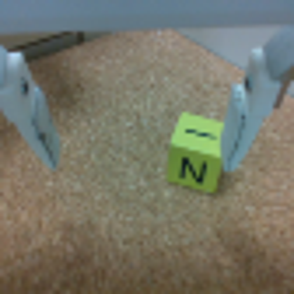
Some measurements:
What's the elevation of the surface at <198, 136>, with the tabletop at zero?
34mm
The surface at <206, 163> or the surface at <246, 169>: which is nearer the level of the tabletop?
the surface at <246, 169>
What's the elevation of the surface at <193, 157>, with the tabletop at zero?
27mm
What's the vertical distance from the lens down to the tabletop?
192mm
